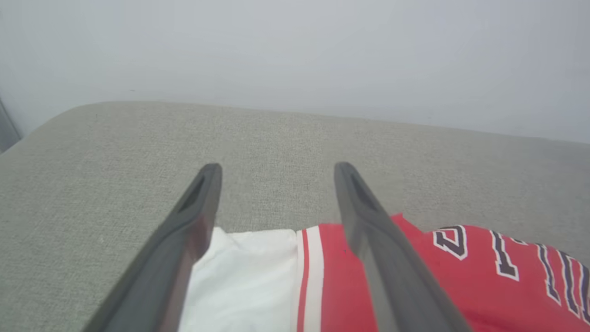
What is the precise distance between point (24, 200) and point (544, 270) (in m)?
0.435

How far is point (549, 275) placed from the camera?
0.192 metres

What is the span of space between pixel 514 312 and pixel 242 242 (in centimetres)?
17.1

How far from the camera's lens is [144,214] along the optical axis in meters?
0.257

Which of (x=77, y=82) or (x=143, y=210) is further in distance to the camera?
(x=77, y=82)

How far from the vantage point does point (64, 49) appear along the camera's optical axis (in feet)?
1.780

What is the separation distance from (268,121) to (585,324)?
36.3 cm

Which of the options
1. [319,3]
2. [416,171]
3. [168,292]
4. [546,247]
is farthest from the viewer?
[319,3]

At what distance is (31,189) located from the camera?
10.81 inches

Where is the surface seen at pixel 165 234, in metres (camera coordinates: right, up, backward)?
(-0.033, -0.017, -0.073)

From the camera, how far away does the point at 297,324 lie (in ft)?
0.532

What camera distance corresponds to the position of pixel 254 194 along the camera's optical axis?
0.285 metres

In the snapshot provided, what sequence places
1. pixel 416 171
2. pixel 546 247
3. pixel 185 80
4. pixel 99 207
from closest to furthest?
pixel 546 247 → pixel 99 207 → pixel 416 171 → pixel 185 80

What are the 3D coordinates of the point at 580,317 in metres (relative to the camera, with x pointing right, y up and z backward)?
(0.180, -0.095, -0.178)

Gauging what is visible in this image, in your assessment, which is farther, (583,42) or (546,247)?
(583,42)

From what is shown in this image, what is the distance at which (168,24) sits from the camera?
0.508 m

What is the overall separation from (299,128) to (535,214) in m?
0.280

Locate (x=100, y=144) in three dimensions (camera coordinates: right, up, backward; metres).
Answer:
(-0.235, 0.025, -0.337)

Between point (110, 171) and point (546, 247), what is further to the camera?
point (110, 171)

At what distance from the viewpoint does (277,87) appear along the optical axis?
57.9 centimetres

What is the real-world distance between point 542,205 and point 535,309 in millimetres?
196

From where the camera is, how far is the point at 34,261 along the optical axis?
21.7 centimetres

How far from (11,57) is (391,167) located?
776 mm
